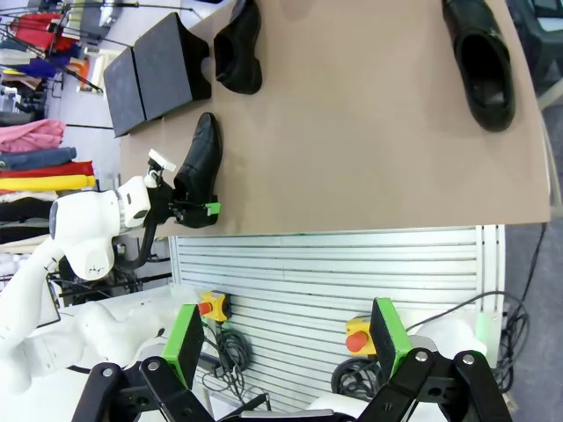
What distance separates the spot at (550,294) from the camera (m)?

0.938 m

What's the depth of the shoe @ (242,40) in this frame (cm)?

57.6 cm

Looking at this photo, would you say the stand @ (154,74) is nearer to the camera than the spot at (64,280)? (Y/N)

Y

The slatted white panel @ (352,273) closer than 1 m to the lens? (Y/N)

Y

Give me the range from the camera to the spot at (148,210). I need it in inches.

21.2 in

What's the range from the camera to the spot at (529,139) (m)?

0.359 m

